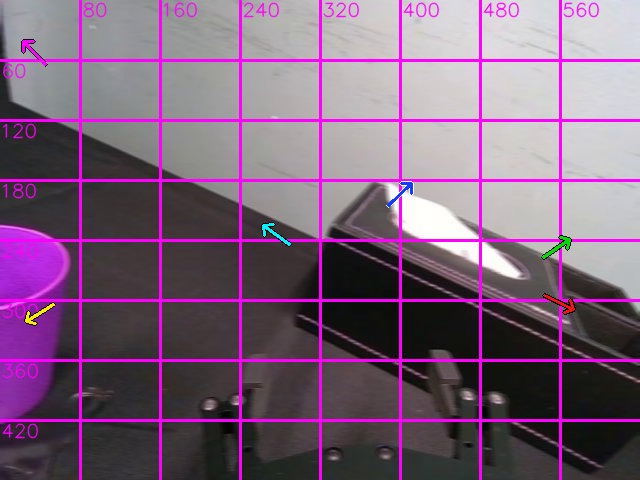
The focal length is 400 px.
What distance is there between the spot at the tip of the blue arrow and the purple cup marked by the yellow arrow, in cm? 56.2 centimeters
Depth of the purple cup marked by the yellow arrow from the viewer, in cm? 16.4 centimeters
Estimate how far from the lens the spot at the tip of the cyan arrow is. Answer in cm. 43.2 centimeters
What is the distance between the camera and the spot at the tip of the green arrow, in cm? 59.5 centimeters
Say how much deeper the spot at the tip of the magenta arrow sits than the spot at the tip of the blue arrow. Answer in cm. 15.4 centimeters
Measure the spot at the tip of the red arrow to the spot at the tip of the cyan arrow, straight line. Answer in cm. 29.6 centimeters
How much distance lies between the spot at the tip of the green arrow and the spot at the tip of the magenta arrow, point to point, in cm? 108.3 centimeters
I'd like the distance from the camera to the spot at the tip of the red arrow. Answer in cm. 27.0 centimeters
